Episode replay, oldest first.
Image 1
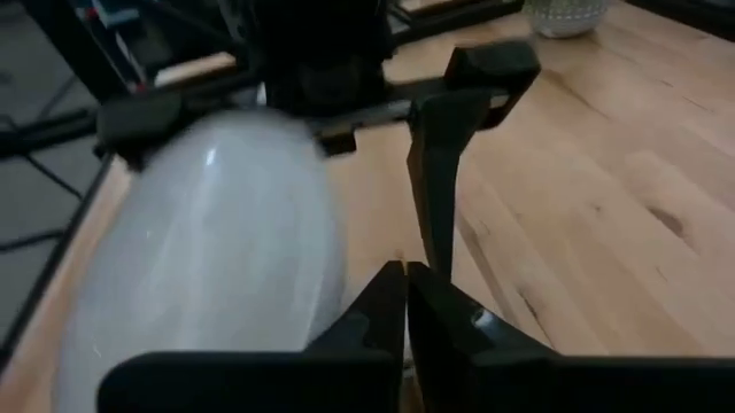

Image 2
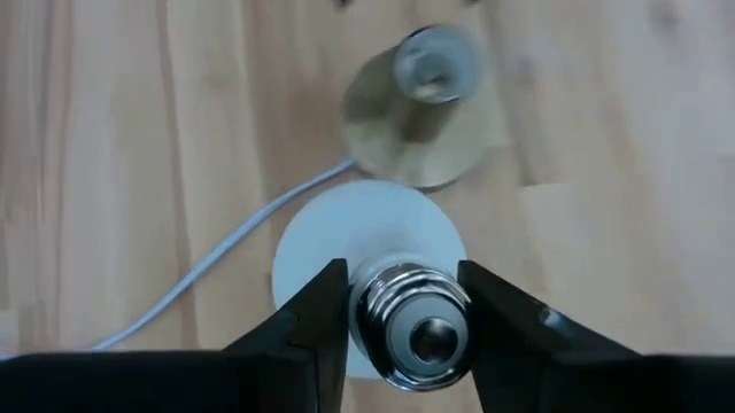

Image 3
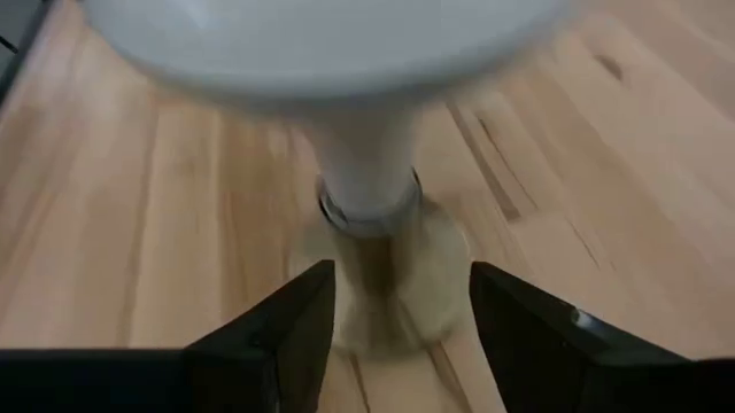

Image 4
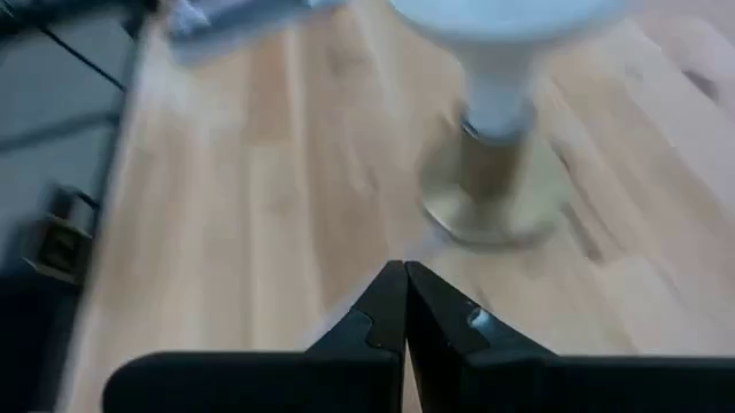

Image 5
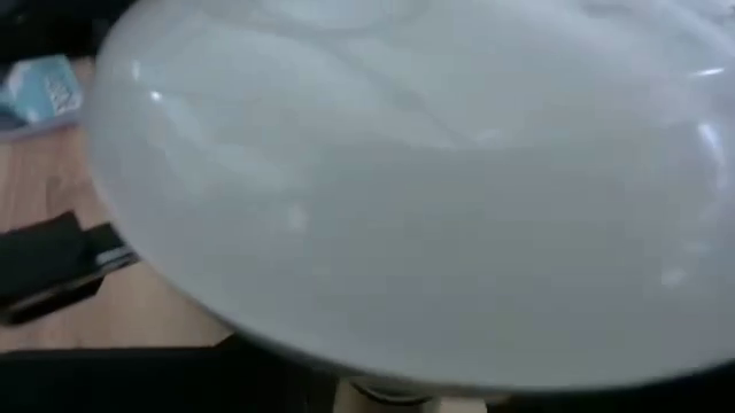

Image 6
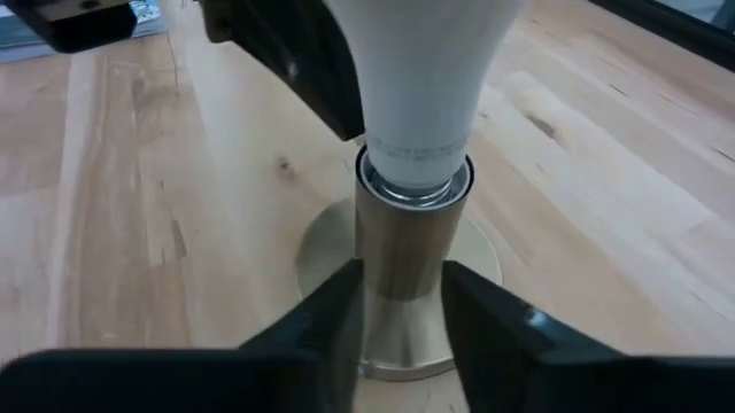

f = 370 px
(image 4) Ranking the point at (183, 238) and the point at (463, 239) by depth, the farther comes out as the point at (183, 238).
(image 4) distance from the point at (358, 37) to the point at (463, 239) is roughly 249 mm
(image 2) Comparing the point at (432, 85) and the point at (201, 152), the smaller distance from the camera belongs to the point at (432, 85).
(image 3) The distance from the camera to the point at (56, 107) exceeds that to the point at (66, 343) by 117 mm.
